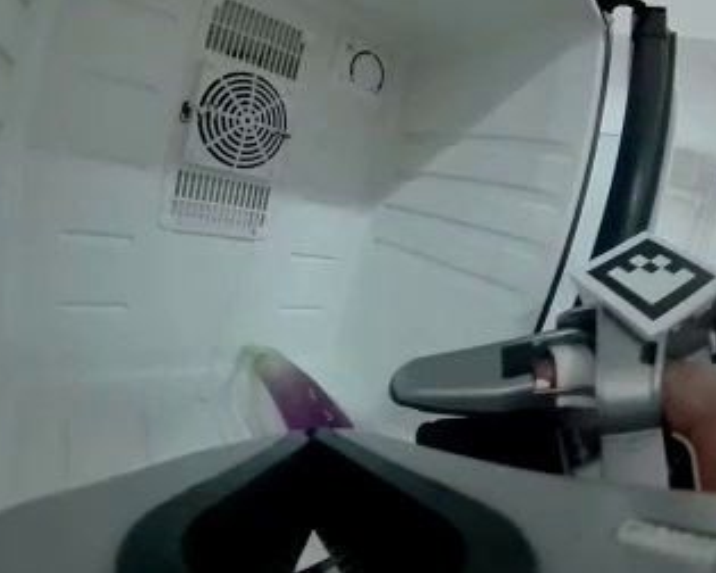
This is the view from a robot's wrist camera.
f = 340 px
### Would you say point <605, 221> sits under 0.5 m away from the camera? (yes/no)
yes

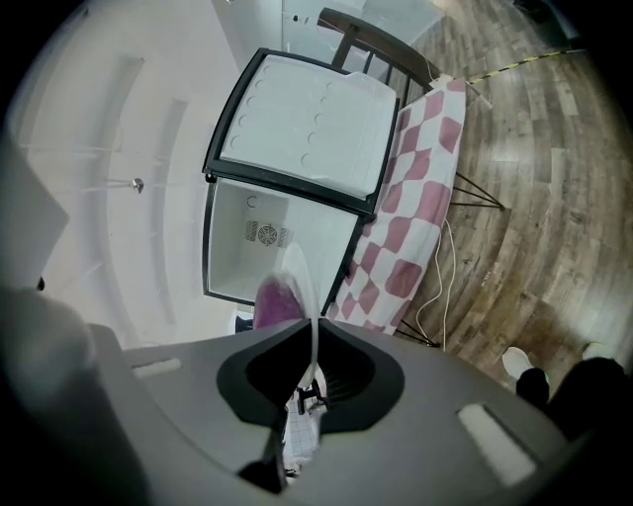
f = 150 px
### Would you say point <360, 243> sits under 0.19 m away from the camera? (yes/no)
no

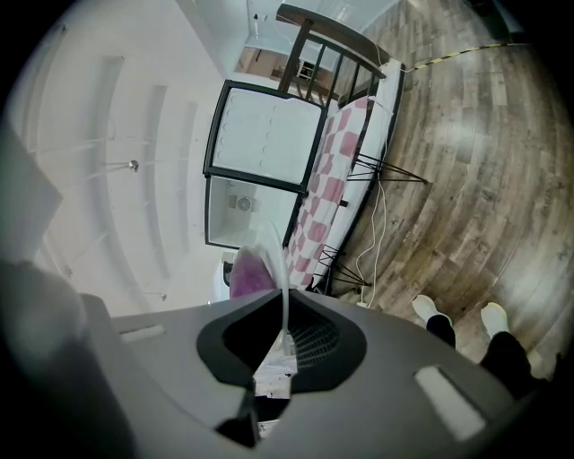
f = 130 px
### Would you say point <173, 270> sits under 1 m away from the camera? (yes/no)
no

